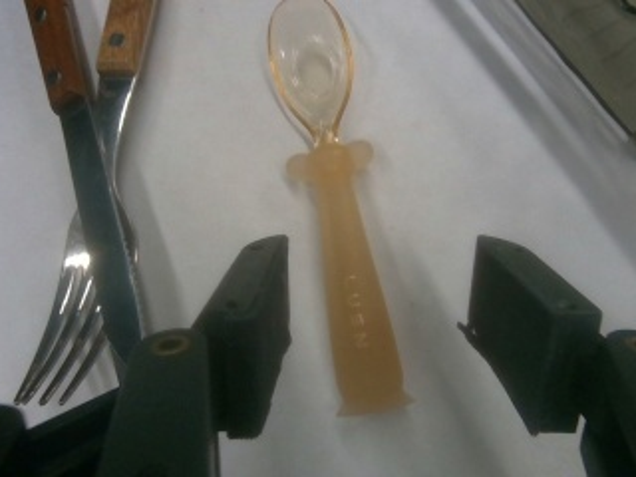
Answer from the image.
the wooden-handled fork at pixel (70, 348) distance to camera	14 cm
measured depth of the spot at pixel (303, 52)	15 cm
sensor-to-spot at pixel (332, 221) distance	13 cm
deeper of the spot at pixel (273, 416) and the spot at pixel (360, 42)	the spot at pixel (360, 42)
point-to-point distance the wooden-handled knife at pixel (94, 199)–the wooden-handled fork at pixel (70, 348)	5 cm
the wooden-handled knife at pixel (94, 199) distance to camera	14 cm
distance camera to the spot at pixel (217, 146)	15 cm
